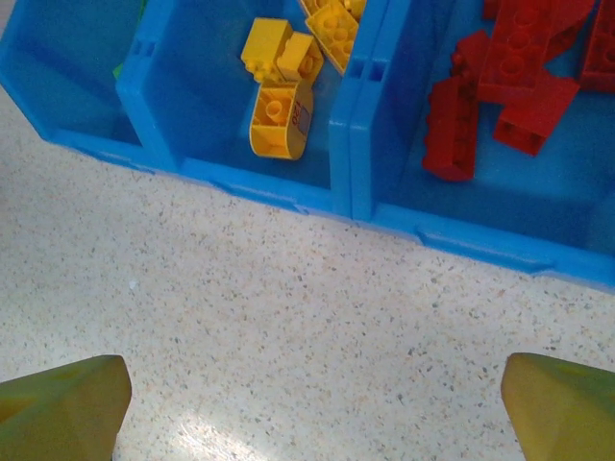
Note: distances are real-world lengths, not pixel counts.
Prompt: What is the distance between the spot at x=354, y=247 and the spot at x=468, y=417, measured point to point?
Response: ~5.4 inches

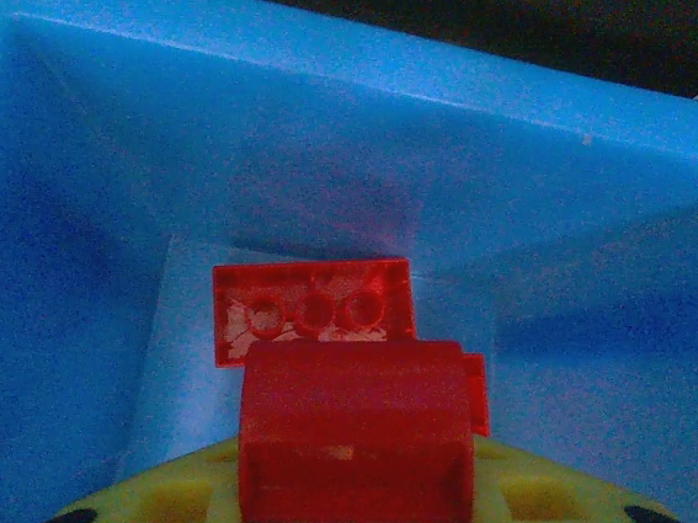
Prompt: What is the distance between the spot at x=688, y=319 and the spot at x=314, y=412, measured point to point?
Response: ~3.4 inches

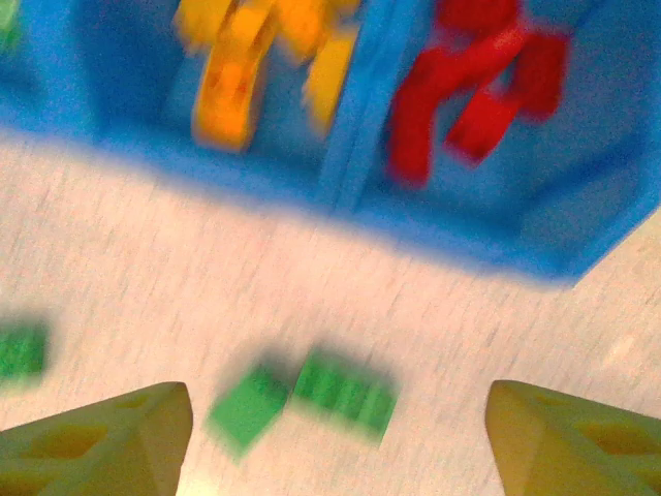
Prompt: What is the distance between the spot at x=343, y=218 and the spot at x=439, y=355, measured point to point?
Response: ~4.8 inches

